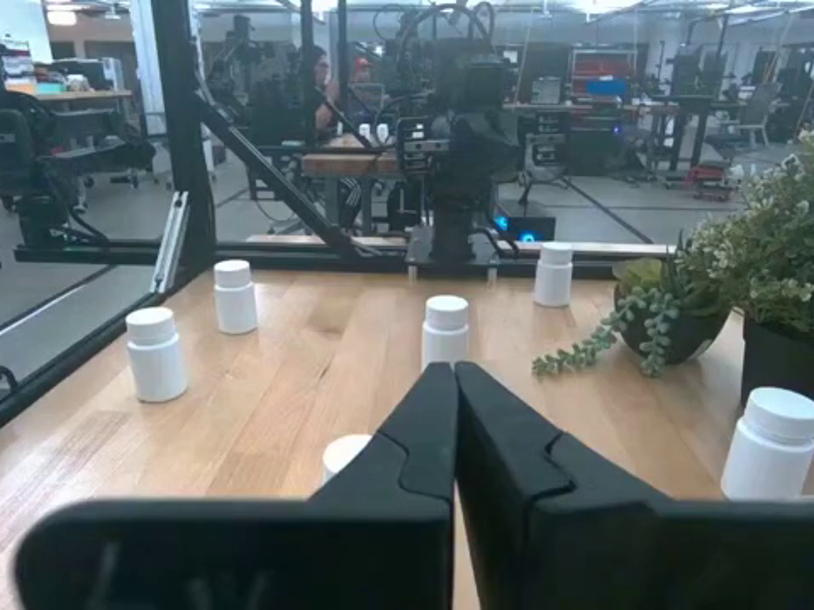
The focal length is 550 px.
Please report the offset of the white bottle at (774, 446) from the fingertips as a signed x, y, z triple in m along the camera axes x right, y down, z forward.
(0.210, 0.063, 0.208)
